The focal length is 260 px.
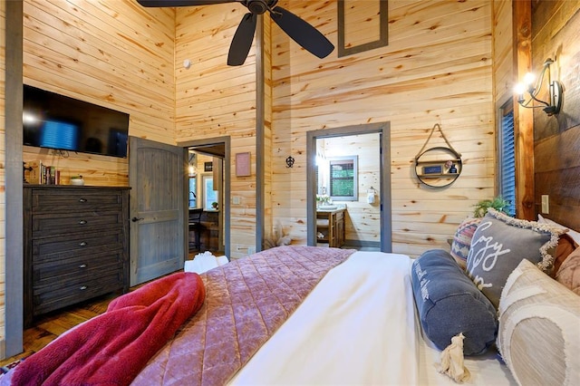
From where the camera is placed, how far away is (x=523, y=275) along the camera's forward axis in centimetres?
83

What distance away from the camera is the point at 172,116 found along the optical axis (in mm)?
4312

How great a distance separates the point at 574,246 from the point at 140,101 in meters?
4.56

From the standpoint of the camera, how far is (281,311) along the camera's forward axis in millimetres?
1074

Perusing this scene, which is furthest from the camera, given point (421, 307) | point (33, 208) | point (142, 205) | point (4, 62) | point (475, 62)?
point (142, 205)

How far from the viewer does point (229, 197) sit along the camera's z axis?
395cm

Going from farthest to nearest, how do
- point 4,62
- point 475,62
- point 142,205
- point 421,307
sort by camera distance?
point 142,205, point 475,62, point 4,62, point 421,307

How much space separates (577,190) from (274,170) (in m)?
3.14

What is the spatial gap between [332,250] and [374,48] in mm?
2693

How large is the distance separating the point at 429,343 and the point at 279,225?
304 centimetres

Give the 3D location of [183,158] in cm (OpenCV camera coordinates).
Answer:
(-176, -58, 425)

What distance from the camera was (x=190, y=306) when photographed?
100cm

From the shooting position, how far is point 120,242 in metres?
3.11

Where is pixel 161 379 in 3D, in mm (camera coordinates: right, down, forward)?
(-340, 493, 682)

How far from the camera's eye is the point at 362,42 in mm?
3398

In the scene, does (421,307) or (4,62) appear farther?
(4,62)

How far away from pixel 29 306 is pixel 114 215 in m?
1.08

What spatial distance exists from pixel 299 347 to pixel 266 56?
3965mm

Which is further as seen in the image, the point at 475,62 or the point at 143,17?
the point at 143,17

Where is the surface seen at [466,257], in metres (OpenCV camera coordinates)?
(0.97, 0.36, 1.42)

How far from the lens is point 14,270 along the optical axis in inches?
76.5

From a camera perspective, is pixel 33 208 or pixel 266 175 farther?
pixel 266 175

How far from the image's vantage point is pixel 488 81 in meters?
2.78
